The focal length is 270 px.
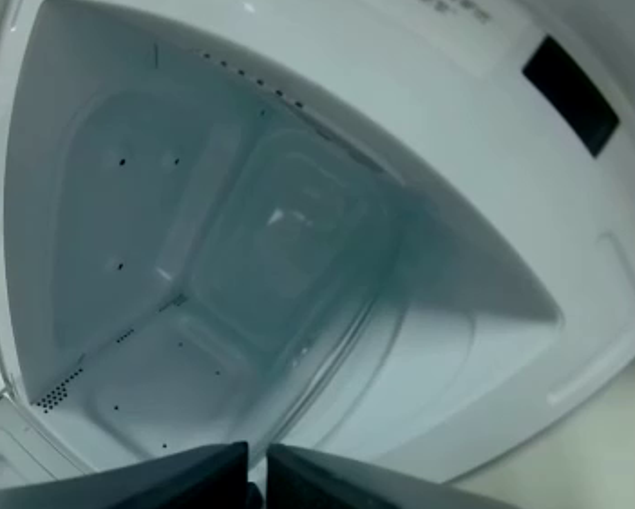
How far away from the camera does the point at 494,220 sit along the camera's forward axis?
90 millimetres

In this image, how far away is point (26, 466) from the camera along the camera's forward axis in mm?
104

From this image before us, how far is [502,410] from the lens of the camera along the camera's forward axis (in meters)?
0.131

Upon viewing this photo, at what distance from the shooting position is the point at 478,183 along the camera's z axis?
8.7 cm
